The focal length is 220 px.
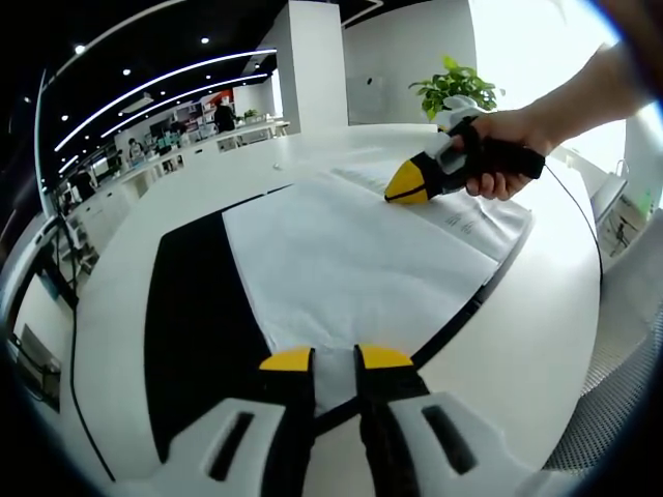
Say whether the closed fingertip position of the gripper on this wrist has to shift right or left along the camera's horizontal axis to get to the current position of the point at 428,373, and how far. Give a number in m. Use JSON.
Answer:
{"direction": "right", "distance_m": 0.052}

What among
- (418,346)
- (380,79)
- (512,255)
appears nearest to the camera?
(418,346)

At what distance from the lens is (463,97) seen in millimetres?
208

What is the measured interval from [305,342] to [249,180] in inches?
14.81

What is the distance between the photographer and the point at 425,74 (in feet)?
6.178

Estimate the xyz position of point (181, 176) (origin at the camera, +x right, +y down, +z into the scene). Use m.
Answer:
(-0.533, -0.251, 0.598)

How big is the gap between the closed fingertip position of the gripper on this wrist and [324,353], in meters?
0.011

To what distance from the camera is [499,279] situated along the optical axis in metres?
0.154

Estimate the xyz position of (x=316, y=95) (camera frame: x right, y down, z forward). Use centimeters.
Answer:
(-22.8, -196.9, 231.5)

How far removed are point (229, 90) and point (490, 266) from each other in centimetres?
706.8

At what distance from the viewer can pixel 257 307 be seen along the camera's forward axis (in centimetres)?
15.4

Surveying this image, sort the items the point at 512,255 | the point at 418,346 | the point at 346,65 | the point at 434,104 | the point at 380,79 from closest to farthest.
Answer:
the point at 418,346 → the point at 512,255 → the point at 434,104 → the point at 380,79 → the point at 346,65

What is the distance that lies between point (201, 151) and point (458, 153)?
2341mm

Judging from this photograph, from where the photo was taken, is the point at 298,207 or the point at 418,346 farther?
the point at 298,207

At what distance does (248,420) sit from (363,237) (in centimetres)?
17.6

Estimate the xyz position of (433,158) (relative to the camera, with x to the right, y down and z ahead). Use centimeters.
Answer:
(10.6, -9.6, 20.3)

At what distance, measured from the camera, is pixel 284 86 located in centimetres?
232.6

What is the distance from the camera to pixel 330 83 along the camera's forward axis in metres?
2.292

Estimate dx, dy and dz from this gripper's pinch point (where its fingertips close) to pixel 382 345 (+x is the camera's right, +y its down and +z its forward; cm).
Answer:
(2.6, 0.0, 0.5)

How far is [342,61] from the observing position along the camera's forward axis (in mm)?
2155

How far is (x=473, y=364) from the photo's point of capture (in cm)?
10.2

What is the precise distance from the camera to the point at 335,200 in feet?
0.886

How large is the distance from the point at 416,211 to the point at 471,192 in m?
0.074

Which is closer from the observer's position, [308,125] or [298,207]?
[298,207]

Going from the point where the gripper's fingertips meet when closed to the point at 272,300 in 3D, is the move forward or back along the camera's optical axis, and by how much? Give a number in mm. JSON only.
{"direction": "forward", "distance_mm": 41}

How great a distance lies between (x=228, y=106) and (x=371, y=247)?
15.654 ft
